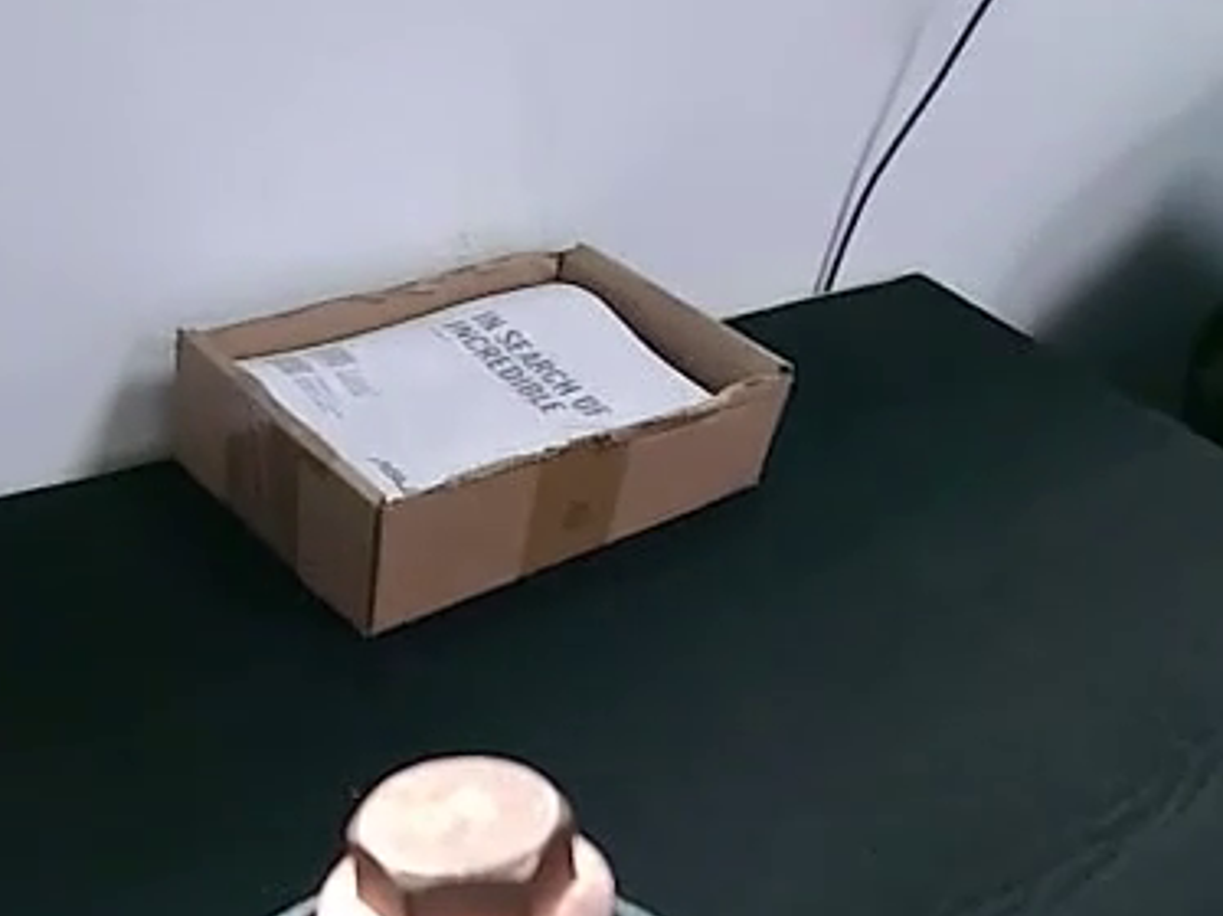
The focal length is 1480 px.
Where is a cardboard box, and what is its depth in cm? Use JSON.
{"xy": [400, 557], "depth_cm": 42.9}
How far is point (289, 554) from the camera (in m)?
0.46
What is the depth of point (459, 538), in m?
0.44
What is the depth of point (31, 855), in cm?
37.0
